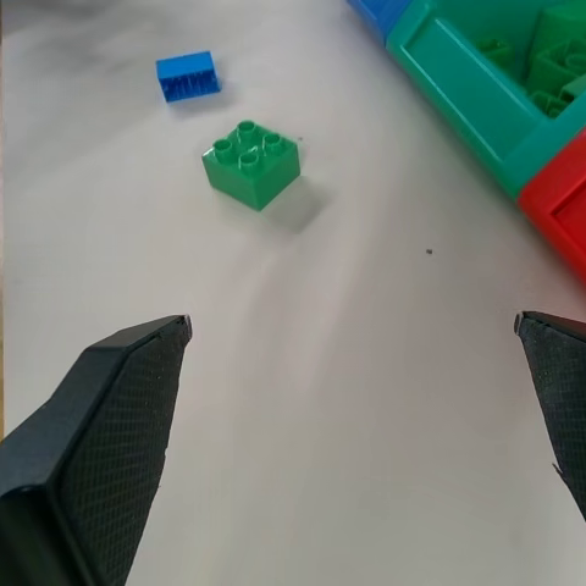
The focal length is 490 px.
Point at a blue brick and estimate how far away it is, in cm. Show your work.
Location: (186, 76)
Opposite edges: (160, 82), (213, 70)
Size in the image = sqrt((213 - 160)^2 + (82 - 70)^2) = 54 px
Real size: about 3.0 cm
Distance = focal length * real size / size in the image = 490 * 3.0 / 54 = 27.2 cm
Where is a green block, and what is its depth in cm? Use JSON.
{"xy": [250, 164], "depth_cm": 21.2}
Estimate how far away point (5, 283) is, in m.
0.211
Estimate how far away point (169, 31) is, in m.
0.327
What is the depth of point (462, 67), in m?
0.217
